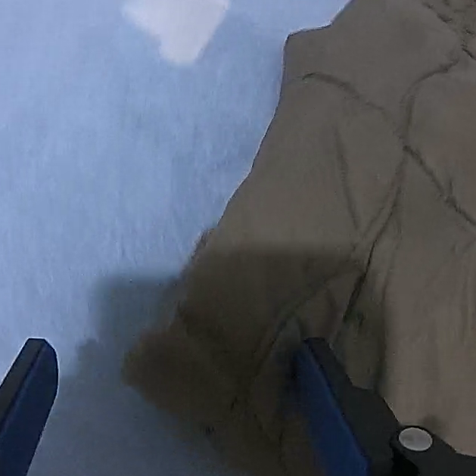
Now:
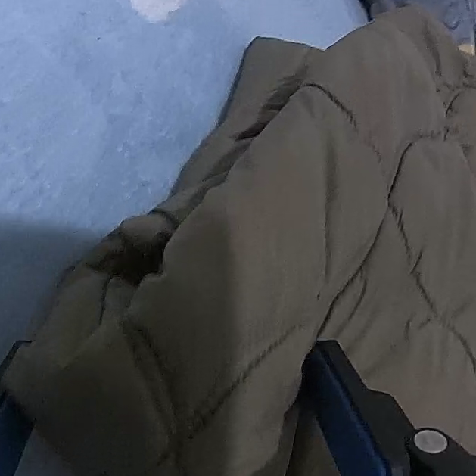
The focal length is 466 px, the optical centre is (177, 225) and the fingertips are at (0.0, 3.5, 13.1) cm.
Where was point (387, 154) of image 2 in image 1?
[392, 105]
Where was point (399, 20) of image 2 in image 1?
out of view
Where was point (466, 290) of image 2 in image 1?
out of view
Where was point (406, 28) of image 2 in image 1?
out of view
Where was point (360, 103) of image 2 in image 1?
[355, 70]
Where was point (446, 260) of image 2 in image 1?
out of view
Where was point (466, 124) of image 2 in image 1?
out of view
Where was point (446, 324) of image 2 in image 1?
out of view
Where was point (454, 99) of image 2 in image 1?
[469, 21]
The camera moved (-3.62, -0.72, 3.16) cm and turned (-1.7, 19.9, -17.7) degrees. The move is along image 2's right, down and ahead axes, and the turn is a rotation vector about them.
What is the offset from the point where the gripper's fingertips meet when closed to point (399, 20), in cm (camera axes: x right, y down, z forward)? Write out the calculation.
Match in image 1: out of view, so can't triangulate
Estimated depth ≈ 20.0 cm
Right of the camera ≈ 11.3 cm
Down from the camera ≈ -10.4 cm
Offset = (right, down, depth) − fingertips = (11.3, -10.4, 20.0) − (0.0, 3.5, 13.1) = (11.3, -13.9, 6.9) cm
Would closing now pinch that exact spot? no
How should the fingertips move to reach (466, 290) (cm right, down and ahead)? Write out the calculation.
Match in image 1: out of view, so can't triangulate
Estimated depth ≈ 14.6 cm
Right of the camera ≈ 10.6 cm
Down from the camera ≈ 2.4 cm
Offset = (right, down, depth) − fingertips = (10.6, 2.4, 14.6) − (0.0, 3.5, 13.1) = (10.6, -1.1, 1.5) cm
Would closing now pinch that exact spot? no
